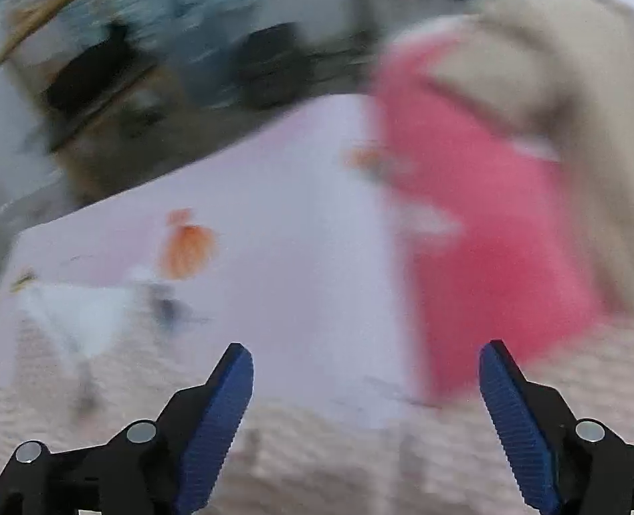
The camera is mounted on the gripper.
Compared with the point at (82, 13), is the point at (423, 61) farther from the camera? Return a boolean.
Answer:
False
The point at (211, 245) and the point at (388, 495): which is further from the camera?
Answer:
The point at (211, 245).
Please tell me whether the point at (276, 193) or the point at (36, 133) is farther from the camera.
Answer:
The point at (36, 133).
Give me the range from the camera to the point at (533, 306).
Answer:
Roughly 19.5 centimetres.
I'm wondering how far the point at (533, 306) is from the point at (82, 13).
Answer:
Roughly 181.9 centimetres.
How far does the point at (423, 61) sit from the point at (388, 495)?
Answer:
Roughly 34.3 centimetres.
